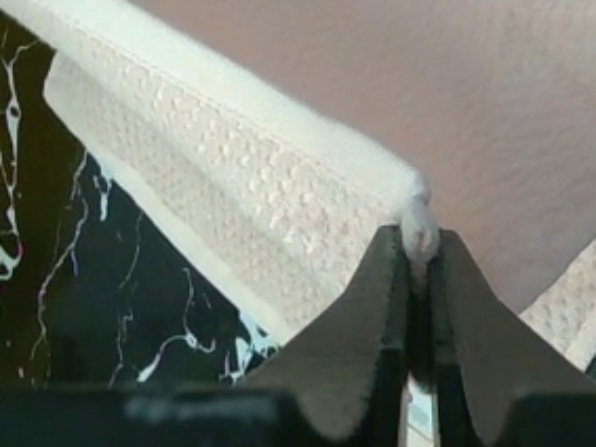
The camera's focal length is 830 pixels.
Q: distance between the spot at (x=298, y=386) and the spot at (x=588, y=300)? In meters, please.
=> 0.160 meters
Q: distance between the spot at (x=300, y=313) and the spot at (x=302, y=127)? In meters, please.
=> 0.145 meters
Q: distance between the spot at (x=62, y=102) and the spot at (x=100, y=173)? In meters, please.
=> 0.036 meters
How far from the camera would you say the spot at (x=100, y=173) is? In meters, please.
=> 0.358 meters
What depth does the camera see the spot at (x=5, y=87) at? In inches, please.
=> 15.4 inches
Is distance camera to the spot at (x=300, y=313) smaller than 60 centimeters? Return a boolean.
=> True
